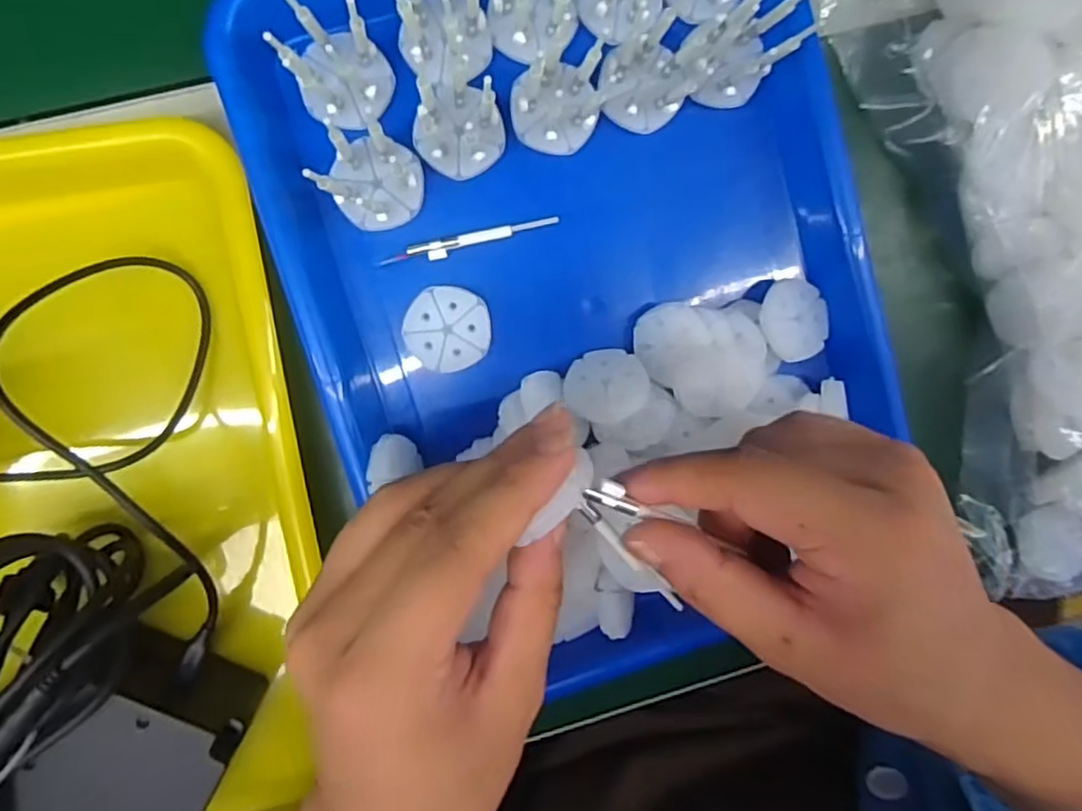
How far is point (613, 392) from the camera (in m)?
0.31
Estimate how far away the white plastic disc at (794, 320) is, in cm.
32.2
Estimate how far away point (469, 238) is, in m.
0.31
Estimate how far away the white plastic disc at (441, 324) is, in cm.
31.0
